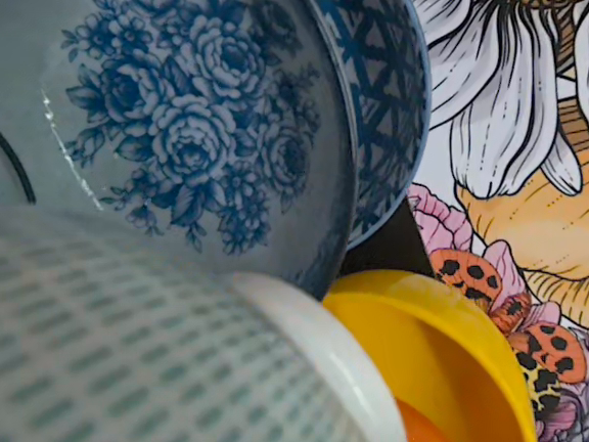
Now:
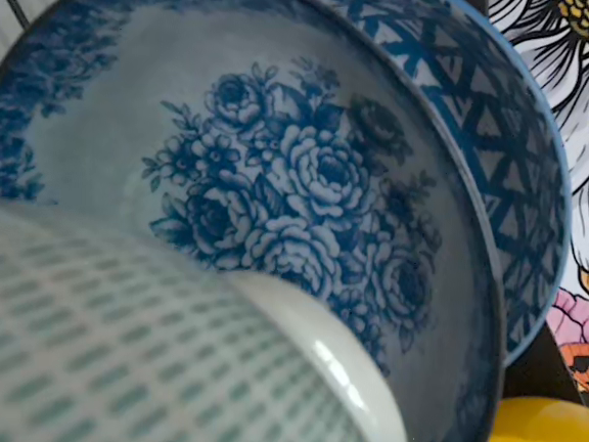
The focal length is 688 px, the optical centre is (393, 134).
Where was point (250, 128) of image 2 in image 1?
[162, 14]
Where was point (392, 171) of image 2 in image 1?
[285, 62]
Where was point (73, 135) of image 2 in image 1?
[1, 2]
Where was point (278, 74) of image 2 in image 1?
out of view
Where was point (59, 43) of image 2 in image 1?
out of view
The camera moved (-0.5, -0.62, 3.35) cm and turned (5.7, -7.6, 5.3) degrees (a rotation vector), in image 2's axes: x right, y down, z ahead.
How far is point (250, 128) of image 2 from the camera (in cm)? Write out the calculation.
In image 1: (162, 14)
Lens distortion: small, but non-square pixels can throw off triangulation
Depth by eye: about 17.3 cm
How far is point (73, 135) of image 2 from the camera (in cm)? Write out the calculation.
In image 1: (1, 2)
Lens distortion: small, but non-square pixels can throw off triangulation
Depth by eye: about 15.6 cm
